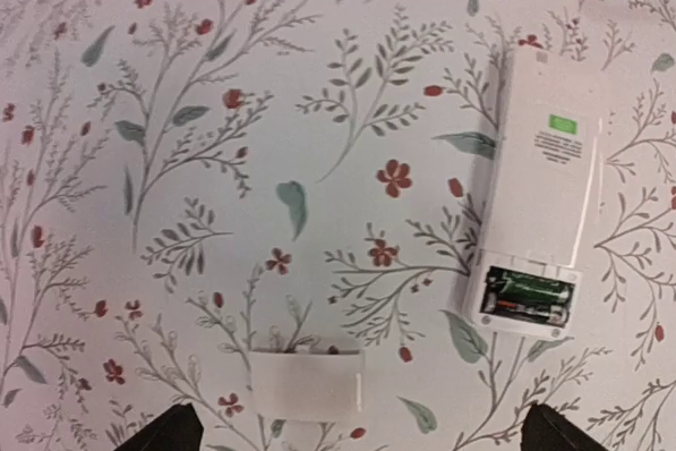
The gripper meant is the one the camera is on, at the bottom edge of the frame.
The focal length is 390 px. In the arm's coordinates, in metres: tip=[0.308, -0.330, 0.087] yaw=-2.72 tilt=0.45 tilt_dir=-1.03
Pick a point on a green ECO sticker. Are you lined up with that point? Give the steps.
Green ECO sticker: pixel (567, 126)
Where the gripper would land: (371, 346)
Offset right in the picture ≈ 0.092 m
Offset up in the picture ≈ 0.103 m
Picture right, in the arm's axes = (cos(yaw), sin(yaw)) = (cos(-2.72), sin(-2.72)) = (-0.912, -0.409)
Picture up, in the arm's axes = (-sin(yaw), cos(yaw)) = (0.409, -0.912)
Move = offset right × picture right + offset up × picture up = 0.092 × (-0.912, -0.409) + 0.103 × (0.409, -0.912) = (-0.042, -0.132) m
Goal = tip + move = (0.308, -0.330) + (-0.042, -0.132) = (0.266, -0.462) m
Length of the move = √((-0.042)² + (-0.132)²) = 0.139 m
Lined up (within 0.02 m)? 0.139 ≥ 0.02, so no
